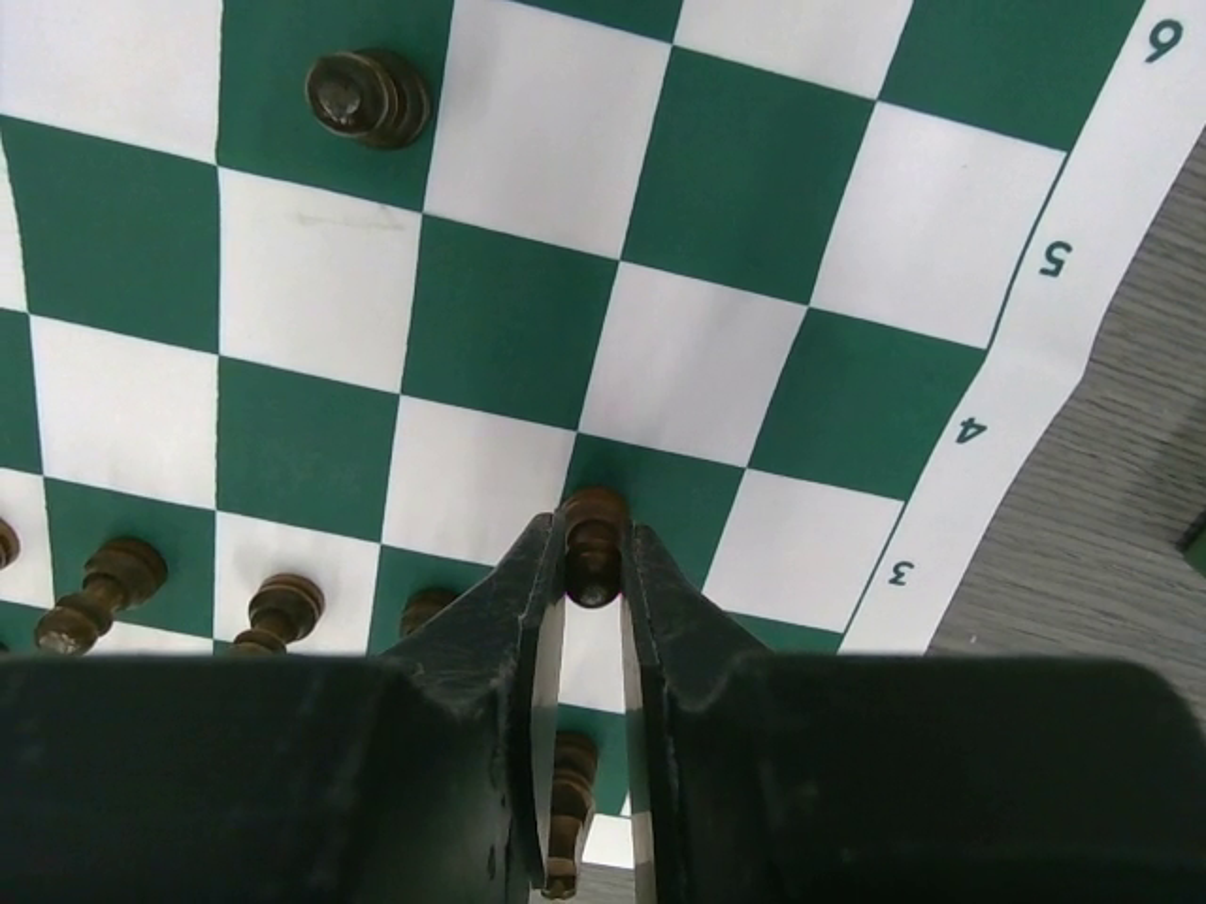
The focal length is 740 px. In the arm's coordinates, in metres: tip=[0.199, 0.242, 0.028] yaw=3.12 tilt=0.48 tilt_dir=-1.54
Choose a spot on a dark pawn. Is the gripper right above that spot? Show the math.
Dark pawn: pixel (594, 541)
Where the gripper would land: (592, 540)
Offset right in the image ~ 0.001 m
Offset up in the image ~ 0.004 m
Image right, in the arm's axes = (cos(yaw), sin(yaw)) = (cos(3.12), sin(3.12)) = (-1.000, 0.022)
Image up, in the arm's axes = (-sin(yaw), cos(yaw)) = (-0.022, -1.000)
Move = offset right * image right + offset up * image up = 0.001 * (-1.000, 0.022) + 0.004 * (-0.022, -1.000) = (-0.001, -0.004) m
Goal = tip + move = (0.199, 0.242) + (-0.001, -0.004) = (0.198, 0.238) m
Distance to move = sqrt((-0.001)**2 + (-0.004)**2) = 0.004 m
Lined up (within 0.02 m)? 0.004 < 0.02, so yes
